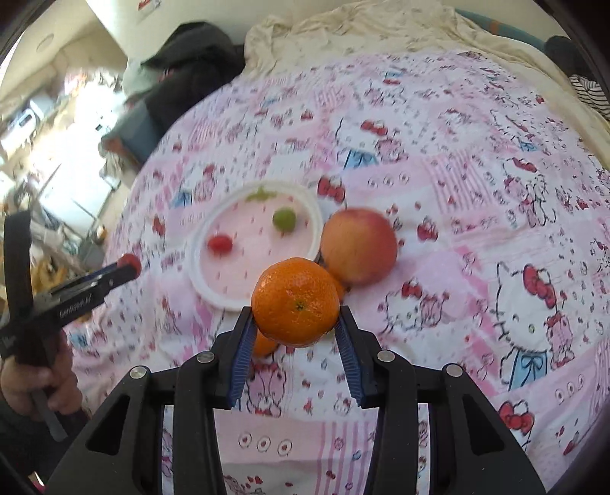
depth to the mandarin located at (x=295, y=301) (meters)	0.099
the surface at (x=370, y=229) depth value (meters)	0.208
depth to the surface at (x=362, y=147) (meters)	0.329
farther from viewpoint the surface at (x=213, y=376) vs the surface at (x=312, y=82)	surface at (x=312, y=82)
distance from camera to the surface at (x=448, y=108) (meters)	0.314
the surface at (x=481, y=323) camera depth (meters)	0.164
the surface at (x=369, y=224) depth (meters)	0.210
